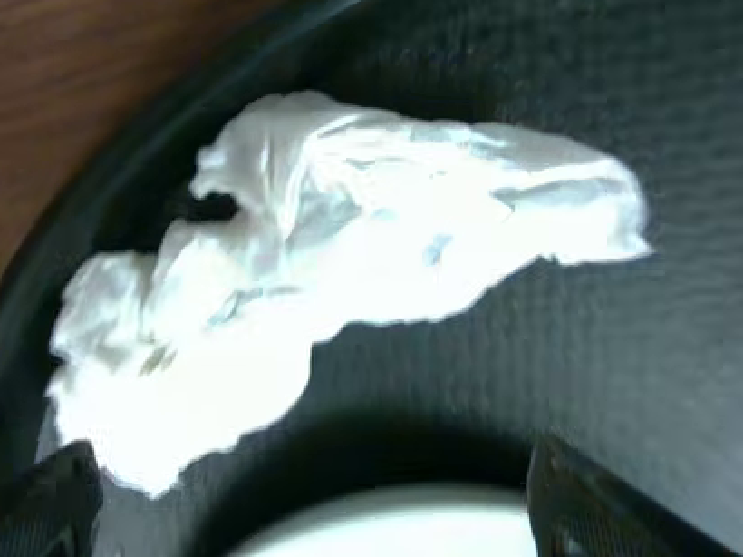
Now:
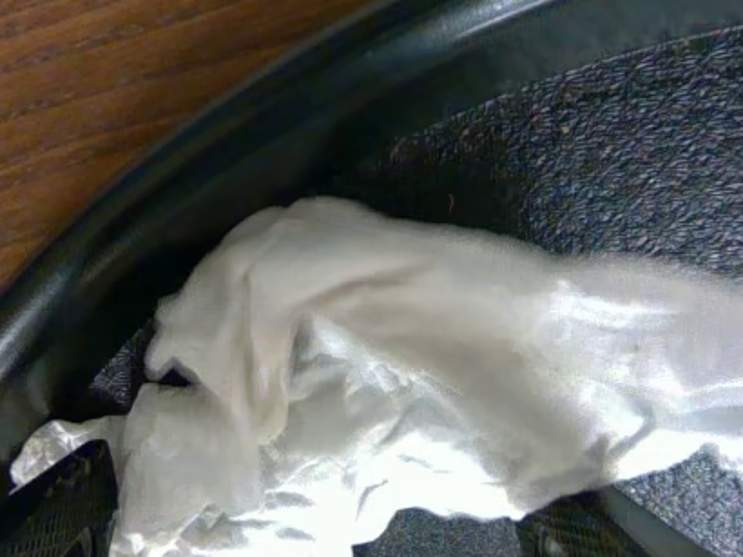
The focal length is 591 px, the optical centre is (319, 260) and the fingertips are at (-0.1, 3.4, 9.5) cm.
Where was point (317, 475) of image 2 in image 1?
[306, 264]
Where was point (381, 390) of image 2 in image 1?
[354, 205]
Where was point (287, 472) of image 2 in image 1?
[287, 269]
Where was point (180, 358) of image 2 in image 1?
[215, 190]
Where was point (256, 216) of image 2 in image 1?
[264, 98]
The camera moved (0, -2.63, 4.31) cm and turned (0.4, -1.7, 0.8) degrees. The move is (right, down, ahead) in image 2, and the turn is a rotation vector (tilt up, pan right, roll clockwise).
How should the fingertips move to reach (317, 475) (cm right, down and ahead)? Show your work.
Same point in image 1: (306, 264)
Lens distortion: small
Corrected for the turn = (306, 264) rotated by (-0.4, 1.7, -0.8) degrees = (324, 268)
Disparity in y = 268 - 475 = -207 px
Pixels from centre = 268 - 260 = 8 px
Depth = (focal length * move down - pixels from centre * move ahead) / disparity = (591 * (-2.63) - 8 * 4.31) / (-207) = (-1554.33 - 34.48) / (-207) = -1588.81 / (-207) = 7.7 cm
Right of the camera = (x - centre x) * depth / focal length = (317 - 319) * 7.7 / 591 = 0.0 cm
Down from the camera = (y - centre y) * depth / focal length = (475 - 260) * 7.7 / 591 = 2.8 cm
Offset = (right, down, depth) - fingertips = (0.0, 2.8, 7.7) - (-0.1, 3.4, 9.5) = (0.1, -0.6, -1.8) cm
Between the fingers? maybe
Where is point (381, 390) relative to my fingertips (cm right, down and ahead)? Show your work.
Same point in image 1: (354, 205)
Lens distortion: small
Corrected for the turn = (354, 205) rotated by (-0.4, 1.7, -0.8) degrees = (371, 208)
Disparity in y = 208 - 390 = -182 px
Pixels from centre = 208 - 260 = -52 px
Depth = (focal length * move down - pixels from centre * move ahead) / disparity = (591 * (-2.63) - (-52) * 4.31) / (-182) = (-1554.33 - (-224.12)) / (-182) = -1330.21 / (-182) = 7.3 cm
Right of the camera = (x - centre x) * depth / focal length = (381 - 319) * 7.3 / 591 = 0.8 cm
Down from the camera = (y - centre y) * depth / focal length = (390 - 260) * 7.3 / 591 = 1.6 cm
Offset = (right, down, depth) - fingertips = (0.8, 1.6, 7.3) - (-0.1, 3.4, 9.5) = (0.9, -1.8, -2.2) cm
Between the fingers? no
